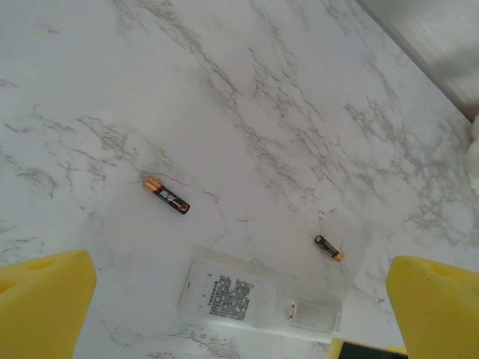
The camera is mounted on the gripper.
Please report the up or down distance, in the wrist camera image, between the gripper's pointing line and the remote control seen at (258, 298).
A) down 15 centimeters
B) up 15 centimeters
A
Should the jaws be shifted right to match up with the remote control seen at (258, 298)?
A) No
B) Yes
B
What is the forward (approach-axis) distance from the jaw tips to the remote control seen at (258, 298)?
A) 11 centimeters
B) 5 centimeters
A
